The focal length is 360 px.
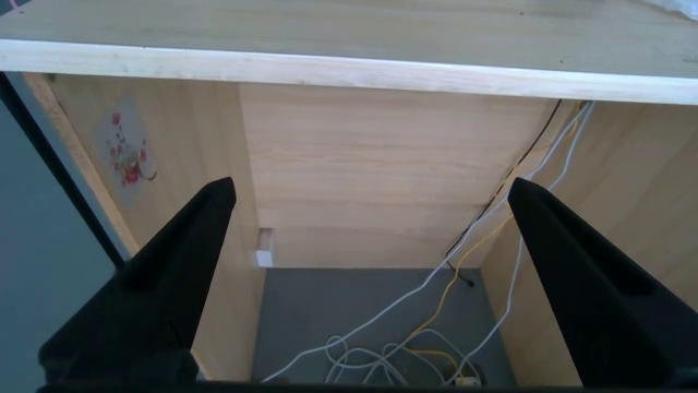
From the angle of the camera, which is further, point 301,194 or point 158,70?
point 301,194

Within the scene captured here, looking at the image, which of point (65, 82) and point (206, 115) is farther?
point (206, 115)

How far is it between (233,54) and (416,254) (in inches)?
38.40

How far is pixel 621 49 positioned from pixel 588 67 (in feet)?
0.165

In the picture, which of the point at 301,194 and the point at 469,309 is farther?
the point at 469,309

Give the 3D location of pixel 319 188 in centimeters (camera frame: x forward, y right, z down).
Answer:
(87.8, -6.6, -4.6)

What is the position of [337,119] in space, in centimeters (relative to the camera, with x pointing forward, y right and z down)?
(73.7, -1.8, -17.9)

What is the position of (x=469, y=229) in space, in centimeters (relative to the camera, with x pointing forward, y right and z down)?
(102.6, 35.0, 6.3)

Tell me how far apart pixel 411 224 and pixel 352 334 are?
34.9 centimetres

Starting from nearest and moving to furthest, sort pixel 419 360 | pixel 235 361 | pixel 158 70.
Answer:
pixel 158 70
pixel 235 361
pixel 419 360

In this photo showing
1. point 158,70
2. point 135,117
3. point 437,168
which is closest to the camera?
point 158,70

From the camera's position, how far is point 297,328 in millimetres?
1012

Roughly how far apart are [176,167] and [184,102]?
3.14 inches

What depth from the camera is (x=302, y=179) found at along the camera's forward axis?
85.2 cm

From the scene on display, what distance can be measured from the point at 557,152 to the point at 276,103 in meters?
0.619

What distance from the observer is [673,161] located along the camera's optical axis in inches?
22.34

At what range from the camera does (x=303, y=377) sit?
948 millimetres

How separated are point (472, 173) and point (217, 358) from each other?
678mm

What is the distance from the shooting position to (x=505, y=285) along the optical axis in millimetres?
1024

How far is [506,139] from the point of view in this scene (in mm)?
802

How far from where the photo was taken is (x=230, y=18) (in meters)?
0.239

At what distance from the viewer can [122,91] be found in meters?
0.294

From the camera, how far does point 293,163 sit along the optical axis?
0.812 metres
